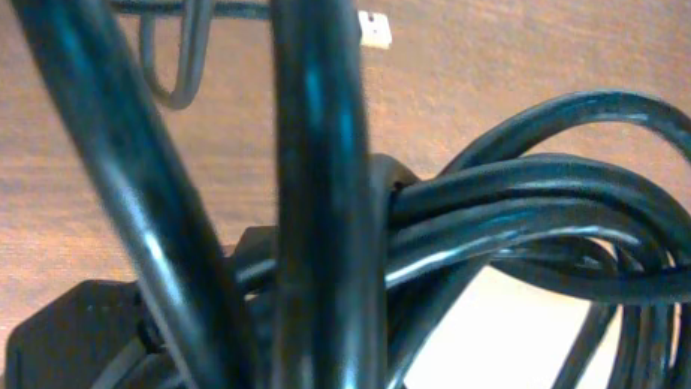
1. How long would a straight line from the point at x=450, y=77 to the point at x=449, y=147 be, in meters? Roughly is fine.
About 0.06m.
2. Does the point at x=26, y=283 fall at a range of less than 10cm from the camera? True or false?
False
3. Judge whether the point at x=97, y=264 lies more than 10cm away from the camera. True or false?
True
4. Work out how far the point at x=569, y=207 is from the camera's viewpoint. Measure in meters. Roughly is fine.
Close to 0.09m.
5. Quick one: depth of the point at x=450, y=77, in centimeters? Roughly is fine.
About 38cm.
